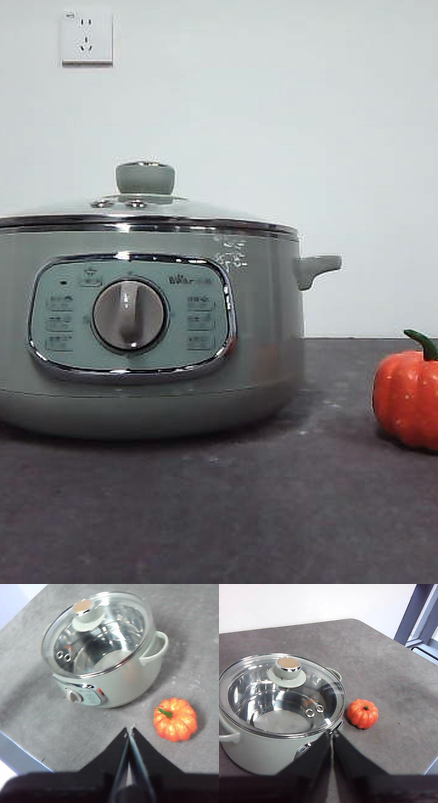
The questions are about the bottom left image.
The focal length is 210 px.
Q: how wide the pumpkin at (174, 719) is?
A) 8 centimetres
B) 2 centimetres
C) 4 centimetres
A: A)
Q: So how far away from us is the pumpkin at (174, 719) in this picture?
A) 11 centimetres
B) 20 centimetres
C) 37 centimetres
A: C)
